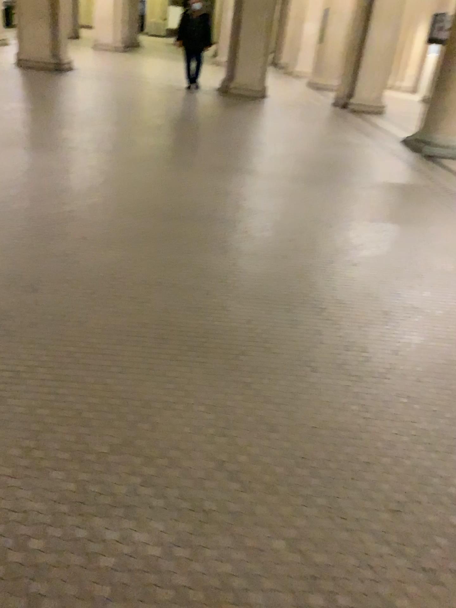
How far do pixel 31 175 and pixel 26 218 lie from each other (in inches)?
37.2

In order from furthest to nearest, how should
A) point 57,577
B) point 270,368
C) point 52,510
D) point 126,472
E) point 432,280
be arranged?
point 432,280, point 270,368, point 126,472, point 52,510, point 57,577

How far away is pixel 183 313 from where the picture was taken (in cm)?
248

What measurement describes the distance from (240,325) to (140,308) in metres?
0.50

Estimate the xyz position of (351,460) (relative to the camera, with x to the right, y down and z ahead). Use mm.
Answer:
(433, 569, 1758)

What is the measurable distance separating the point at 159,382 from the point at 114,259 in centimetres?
114

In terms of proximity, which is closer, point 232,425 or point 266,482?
point 266,482

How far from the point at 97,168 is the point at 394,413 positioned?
3.40 metres

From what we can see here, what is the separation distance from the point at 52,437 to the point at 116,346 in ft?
1.84

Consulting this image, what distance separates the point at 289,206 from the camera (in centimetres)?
415

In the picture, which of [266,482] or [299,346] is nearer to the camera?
[266,482]

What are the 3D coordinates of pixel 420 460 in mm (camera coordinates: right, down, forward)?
(693, 586, 1809)

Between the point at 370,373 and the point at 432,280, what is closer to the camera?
the point at 370,373

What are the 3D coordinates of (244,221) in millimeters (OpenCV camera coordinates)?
(129, -566, 3729)

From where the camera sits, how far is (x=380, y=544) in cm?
148

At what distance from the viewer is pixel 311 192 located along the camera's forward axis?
459 centimetres

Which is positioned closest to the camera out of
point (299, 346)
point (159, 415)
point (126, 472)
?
point (126, 472)

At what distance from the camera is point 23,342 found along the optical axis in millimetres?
2119

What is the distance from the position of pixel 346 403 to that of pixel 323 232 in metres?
1.94

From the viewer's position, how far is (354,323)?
8.58 ft

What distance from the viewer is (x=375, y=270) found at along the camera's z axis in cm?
325

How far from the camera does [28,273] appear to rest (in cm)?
264

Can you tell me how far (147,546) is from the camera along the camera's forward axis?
1.37 metres
